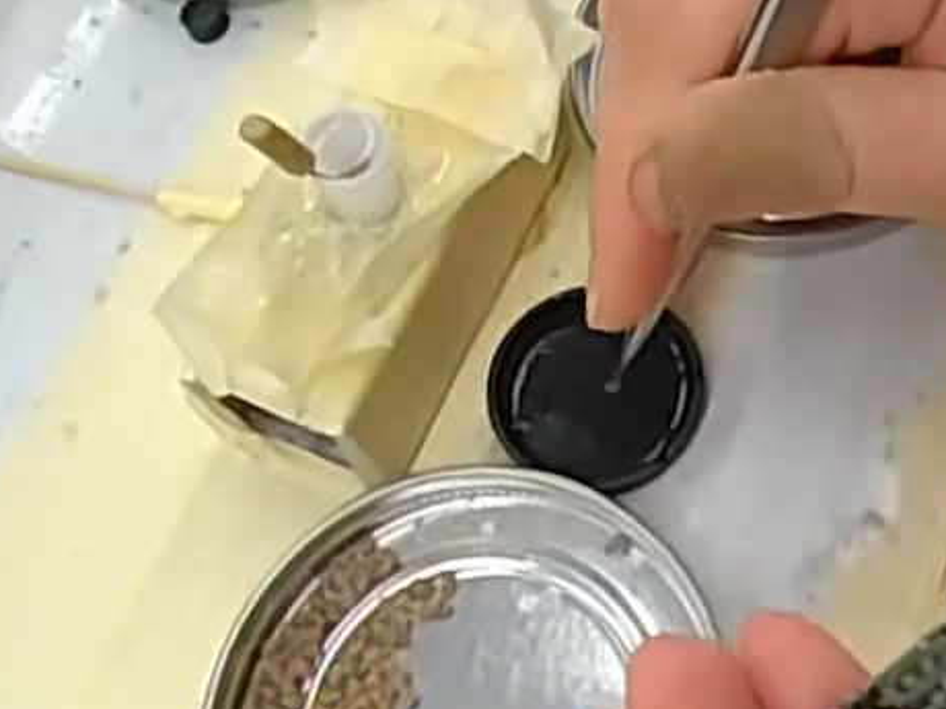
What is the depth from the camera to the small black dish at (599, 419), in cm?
25.3
